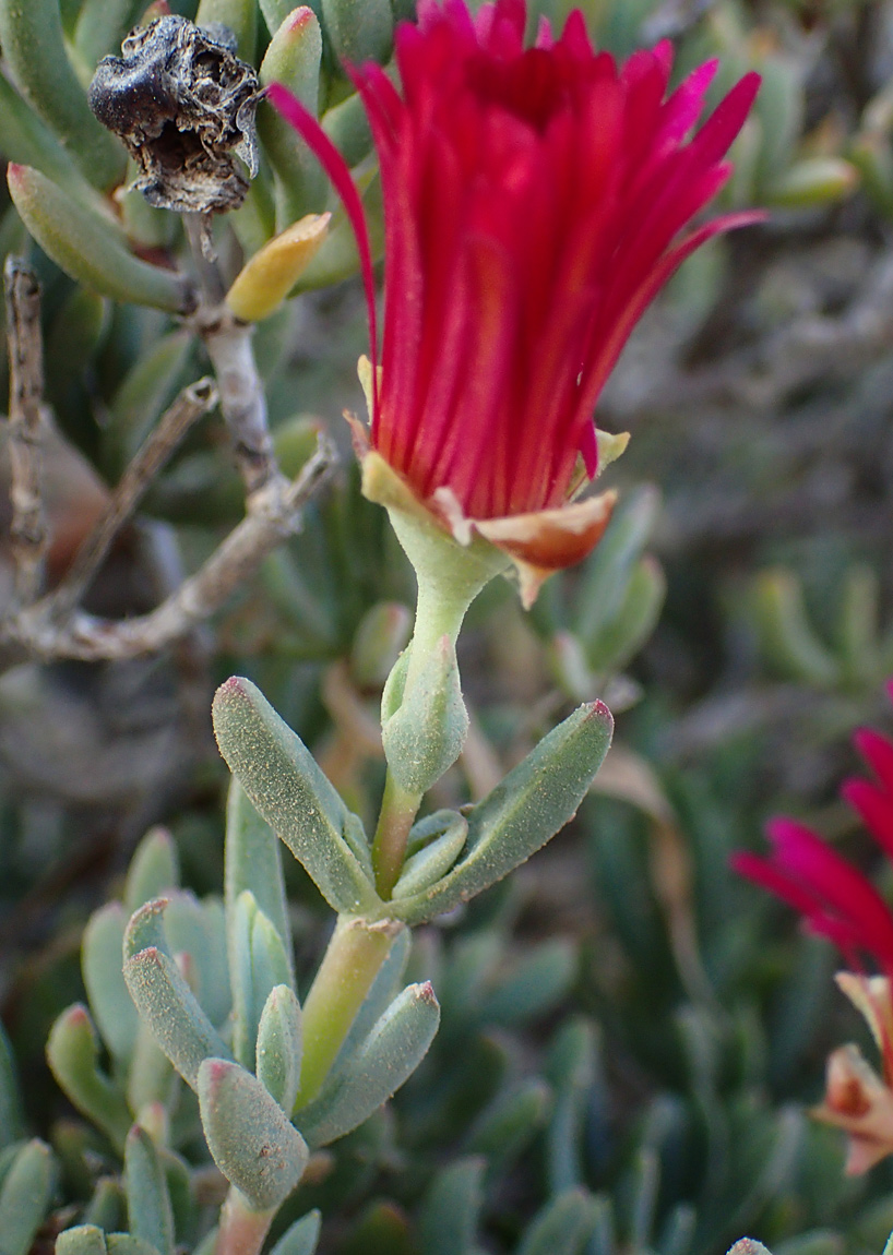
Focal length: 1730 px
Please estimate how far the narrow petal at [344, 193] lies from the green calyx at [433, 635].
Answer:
2.0 cm
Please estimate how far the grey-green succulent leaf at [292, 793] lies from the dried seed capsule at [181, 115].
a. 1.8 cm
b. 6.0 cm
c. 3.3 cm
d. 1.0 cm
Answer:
c.
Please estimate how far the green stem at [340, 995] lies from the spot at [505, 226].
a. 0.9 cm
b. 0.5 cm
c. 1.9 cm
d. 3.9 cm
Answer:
d.
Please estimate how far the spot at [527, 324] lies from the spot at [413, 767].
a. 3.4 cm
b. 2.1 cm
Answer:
b.
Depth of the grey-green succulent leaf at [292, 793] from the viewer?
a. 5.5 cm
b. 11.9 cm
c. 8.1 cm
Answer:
c.
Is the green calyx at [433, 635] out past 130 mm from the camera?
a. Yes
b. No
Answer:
b.
